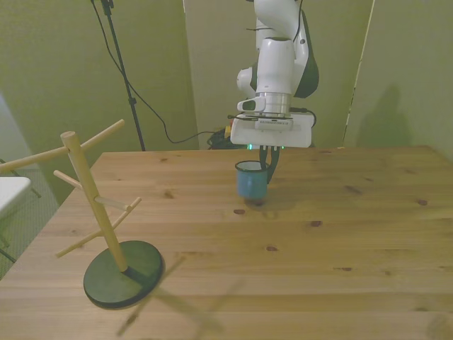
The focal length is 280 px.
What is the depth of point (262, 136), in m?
0.68
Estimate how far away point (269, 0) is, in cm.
74.3
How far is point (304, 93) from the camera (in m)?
0.73
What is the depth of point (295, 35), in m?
0.76
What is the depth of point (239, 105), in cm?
65.5
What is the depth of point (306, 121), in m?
0.66
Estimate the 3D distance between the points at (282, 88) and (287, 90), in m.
0.01
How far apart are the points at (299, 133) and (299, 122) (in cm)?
2.5
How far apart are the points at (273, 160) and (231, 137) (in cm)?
11.9
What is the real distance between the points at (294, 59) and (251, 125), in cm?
17.8
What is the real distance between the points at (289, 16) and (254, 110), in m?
0.31
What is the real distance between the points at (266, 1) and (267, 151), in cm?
41.0
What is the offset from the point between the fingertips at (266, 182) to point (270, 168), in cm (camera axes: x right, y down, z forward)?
0.8, -3.5, -1.8
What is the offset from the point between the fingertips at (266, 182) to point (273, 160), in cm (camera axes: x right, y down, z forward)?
1.4, -5.6, -2.3
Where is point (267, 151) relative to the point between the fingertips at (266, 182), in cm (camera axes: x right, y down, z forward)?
0.0, -7.7, -2.6
